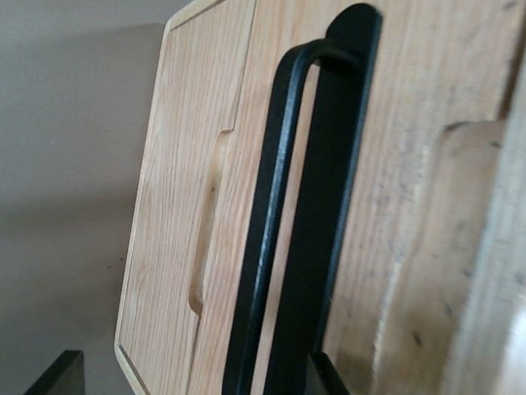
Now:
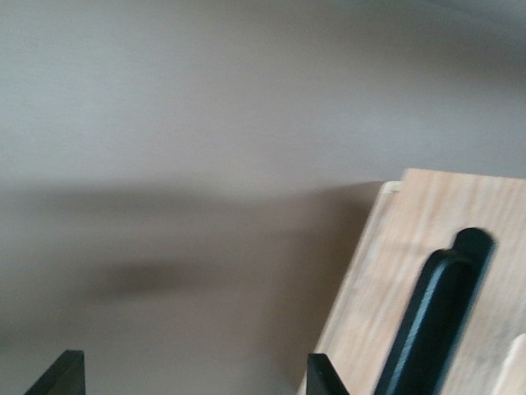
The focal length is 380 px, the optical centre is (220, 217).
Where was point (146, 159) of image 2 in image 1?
out of view
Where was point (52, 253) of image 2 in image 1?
out of view
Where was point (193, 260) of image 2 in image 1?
out of view
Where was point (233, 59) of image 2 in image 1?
out of view
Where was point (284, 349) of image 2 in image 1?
[71, 297]
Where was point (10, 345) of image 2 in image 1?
out of view
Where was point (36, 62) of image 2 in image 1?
out of view
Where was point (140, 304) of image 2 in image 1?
out of view
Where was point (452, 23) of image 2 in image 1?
out of view
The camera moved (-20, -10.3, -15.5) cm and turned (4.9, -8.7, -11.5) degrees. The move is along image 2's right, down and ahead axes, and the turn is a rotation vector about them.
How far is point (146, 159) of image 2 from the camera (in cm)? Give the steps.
Match in image 1: out of view, so can't triangulate
Estimated depth ≈ 42.8 cm
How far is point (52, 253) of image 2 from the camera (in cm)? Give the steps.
Match in image 1: out of view, so can't triangulate
Estimated depth ≈ 40.8 cm
